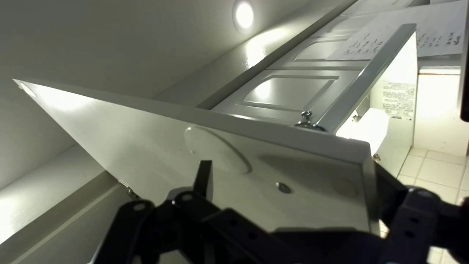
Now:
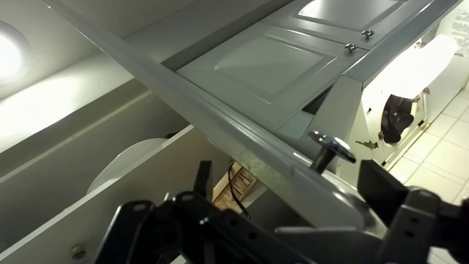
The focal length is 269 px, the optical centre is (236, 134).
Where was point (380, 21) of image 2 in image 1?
[317, 100]
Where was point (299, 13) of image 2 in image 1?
[245, 100]
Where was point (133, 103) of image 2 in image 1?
[78, 217]
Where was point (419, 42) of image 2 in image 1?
[355, 115]
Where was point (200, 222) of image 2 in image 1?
on the gripper
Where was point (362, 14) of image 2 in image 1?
[300, 95]
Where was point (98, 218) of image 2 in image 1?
out of view
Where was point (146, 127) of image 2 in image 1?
[96, 241]
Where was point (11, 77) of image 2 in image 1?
out of view
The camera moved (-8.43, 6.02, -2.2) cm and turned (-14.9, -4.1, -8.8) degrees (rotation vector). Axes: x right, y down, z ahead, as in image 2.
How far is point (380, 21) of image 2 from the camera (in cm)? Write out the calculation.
Match in image 1: (317, 100)
Lens distortion: small
Corrected for the turn = (317, 100) rotated by (14.9, 4.1, 8.8) degrees = (355, 39)
Shift in x = 355 − 380 = -25 px
Pixels from centre = 355 − 236 = 119 px
Depth = (focal length × move right − pixels from centre × move ahead) / shift = (269 × (-8.43) − 119 × (-2.2)) / (-25) = (-2267.67 − (-261.8)) / (-25) = -2005.87 / (-25) = 80.2 cm
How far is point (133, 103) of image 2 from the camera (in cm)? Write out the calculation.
Match in image 1: (78, 217)
Lens distortion: small
Corrected for the turn = (78, 217) rotated by (14.9, 4.1, 8.8) degrees = (103, 121)
Shift in x = 103 − 133 = -30 px
Pixels from centre = 103 − 236 = -133 px
Depth = (focal length × move right − pixels from centre × move ahead) / shift = (269 × (-8.43) − (-133) × (-2.2)) / (-30) = (-2267.67 − 292.6) / (-30) = -2560.27 / (-30) = 85.3 cm
